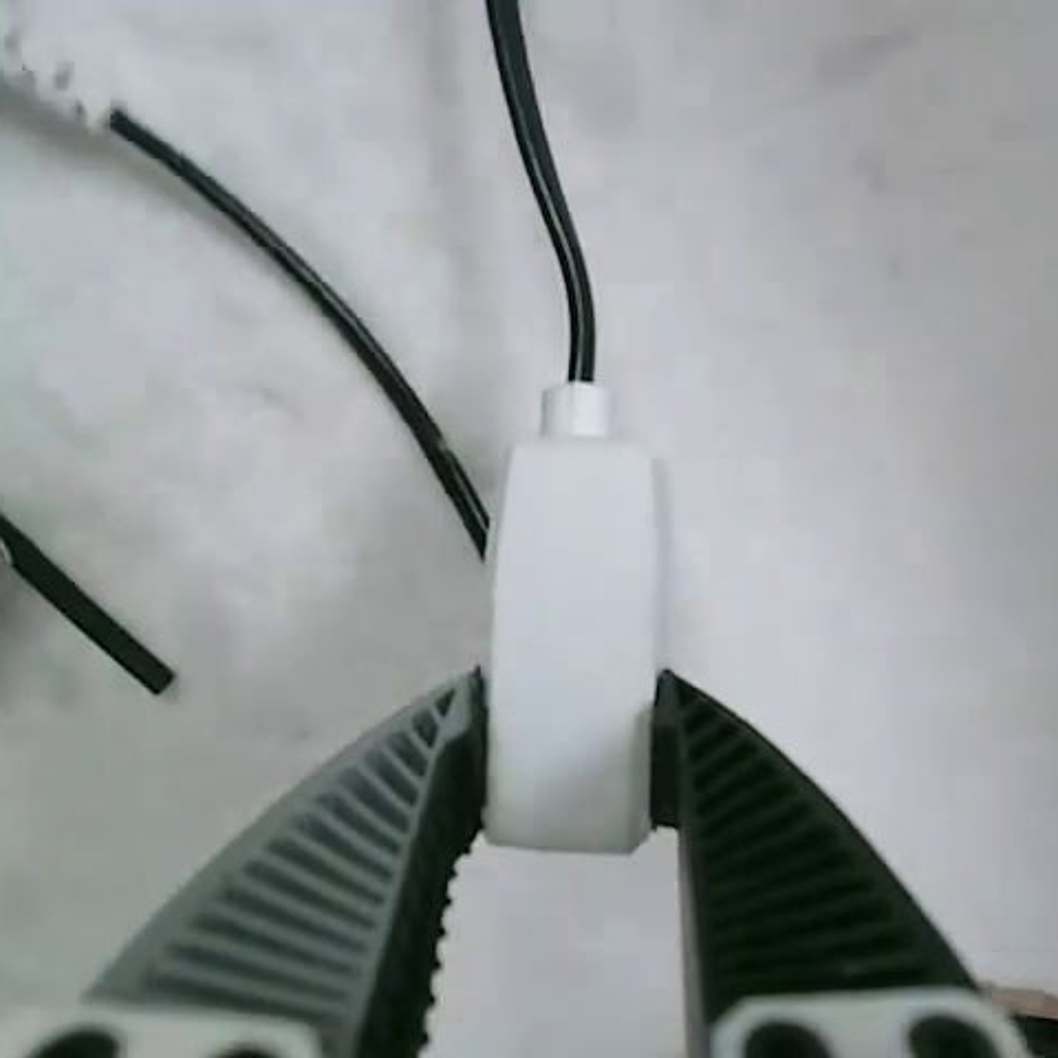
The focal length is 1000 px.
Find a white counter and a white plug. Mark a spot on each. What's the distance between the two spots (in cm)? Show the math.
White counter: at (966, 441), depth ≈ 16.3 cm
White plug: at (569, 574), depth ≈ 12.3 cm
Offset in the image plane ≈ 6.8 cm
Depth offset = 16.3 - 12.3 = 4.0 cm
Total distance = √(offset in the image plane² + depth offset²) = √(6.8² + 4.0²) = 7.9 cm
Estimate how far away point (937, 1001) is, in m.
0.076
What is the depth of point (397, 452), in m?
0.170
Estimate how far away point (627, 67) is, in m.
0.145
